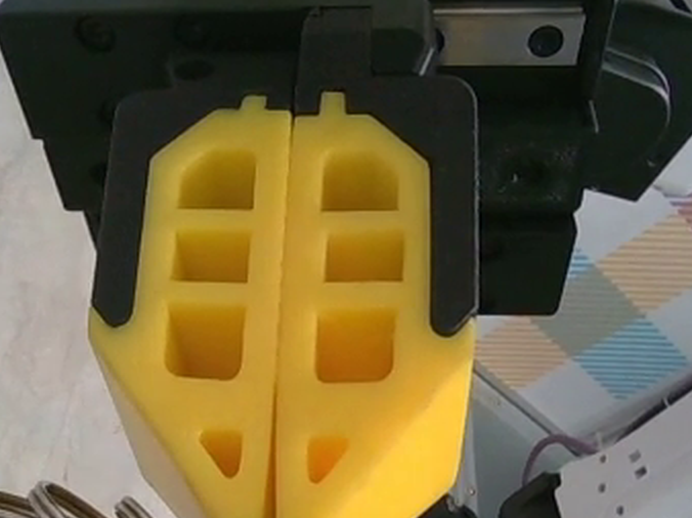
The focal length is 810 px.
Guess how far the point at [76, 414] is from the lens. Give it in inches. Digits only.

17.5

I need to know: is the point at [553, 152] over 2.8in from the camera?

yes

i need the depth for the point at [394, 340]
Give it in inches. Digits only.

4.0

